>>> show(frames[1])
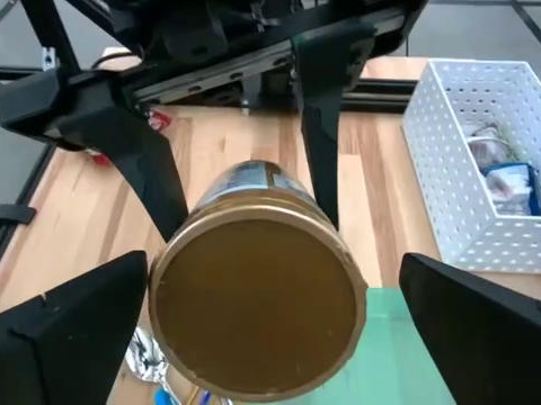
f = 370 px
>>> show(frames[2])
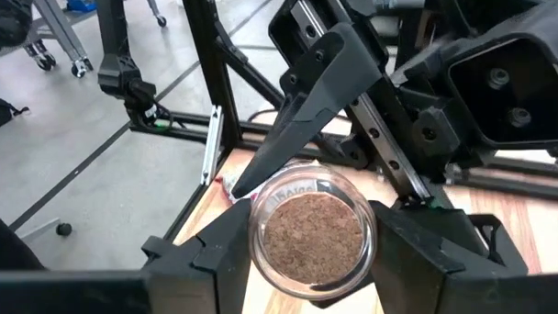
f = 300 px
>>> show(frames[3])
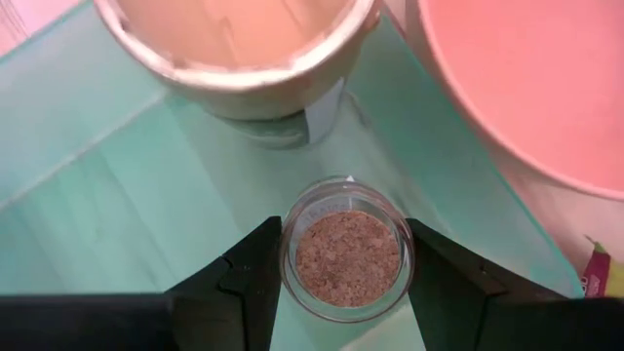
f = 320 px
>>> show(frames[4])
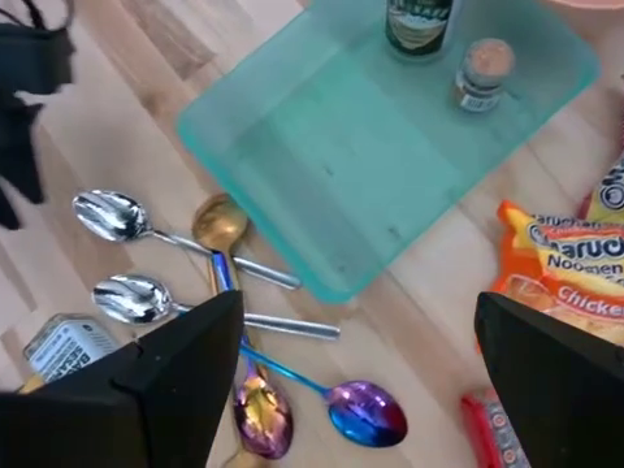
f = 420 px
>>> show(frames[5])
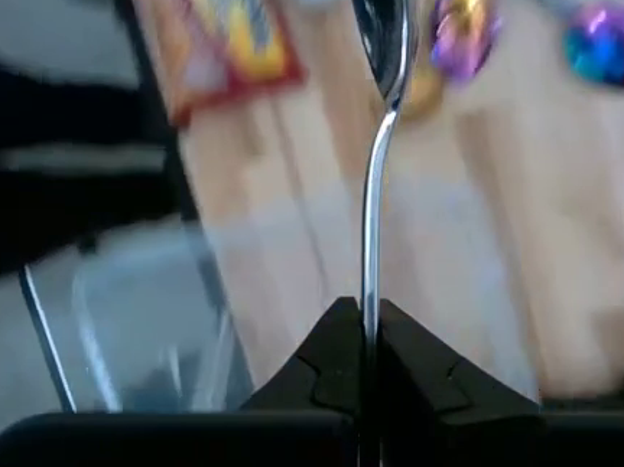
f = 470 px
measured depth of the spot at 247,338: 43.6cm
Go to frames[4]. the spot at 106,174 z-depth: 39.2cm
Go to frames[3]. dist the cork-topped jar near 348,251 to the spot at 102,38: 18.4cm
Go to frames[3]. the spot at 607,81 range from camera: 15.1cm
